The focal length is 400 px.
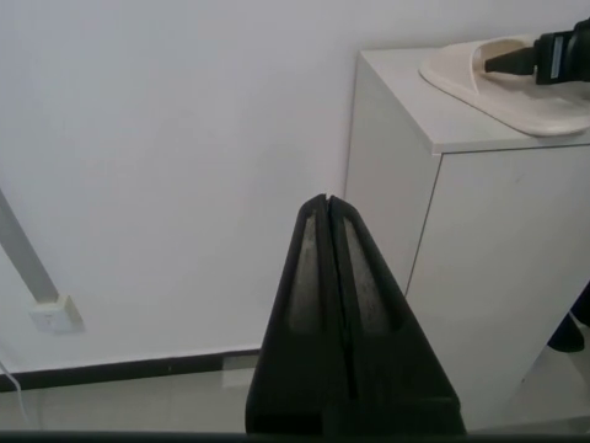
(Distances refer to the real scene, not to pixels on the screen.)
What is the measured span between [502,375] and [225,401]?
0.700 meters

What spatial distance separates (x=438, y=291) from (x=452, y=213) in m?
0.130

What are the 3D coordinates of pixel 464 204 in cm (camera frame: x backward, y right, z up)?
(-42.8, 17.9, 1.8)

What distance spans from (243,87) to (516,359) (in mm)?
655

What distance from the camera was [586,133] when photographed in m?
0.400

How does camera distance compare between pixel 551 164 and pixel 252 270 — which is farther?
pixel 252 270

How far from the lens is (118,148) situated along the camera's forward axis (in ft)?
2.288

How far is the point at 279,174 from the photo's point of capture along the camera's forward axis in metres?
0.769

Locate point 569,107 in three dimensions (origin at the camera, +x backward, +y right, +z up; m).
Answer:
(-0.422, 0.288, 0.119)

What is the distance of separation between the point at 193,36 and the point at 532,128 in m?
0.476

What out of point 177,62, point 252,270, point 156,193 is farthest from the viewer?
point 252,270

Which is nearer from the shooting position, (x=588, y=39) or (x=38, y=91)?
(x=588, y=39)

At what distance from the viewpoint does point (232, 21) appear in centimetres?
59.8

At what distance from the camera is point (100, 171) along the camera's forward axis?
71.9 centimetres

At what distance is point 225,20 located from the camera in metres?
0.596

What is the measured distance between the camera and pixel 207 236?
843 mm

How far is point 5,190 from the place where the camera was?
0.721m

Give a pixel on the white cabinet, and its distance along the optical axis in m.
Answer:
(505, 234), 0.469 m
